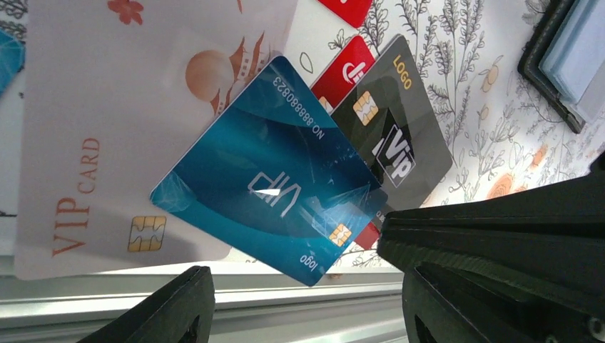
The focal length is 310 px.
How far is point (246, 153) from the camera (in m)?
0.09
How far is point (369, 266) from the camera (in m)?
0.16
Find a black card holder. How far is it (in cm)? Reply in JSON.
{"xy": [574, 121], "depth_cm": 23.6}
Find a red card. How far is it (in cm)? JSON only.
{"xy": [352, 63], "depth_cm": 10.2}
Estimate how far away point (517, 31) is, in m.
0.15
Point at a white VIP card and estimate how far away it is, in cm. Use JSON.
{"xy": [141, 64], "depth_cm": 6.9}
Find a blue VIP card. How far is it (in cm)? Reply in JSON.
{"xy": [272, 184], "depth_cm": 10.2}
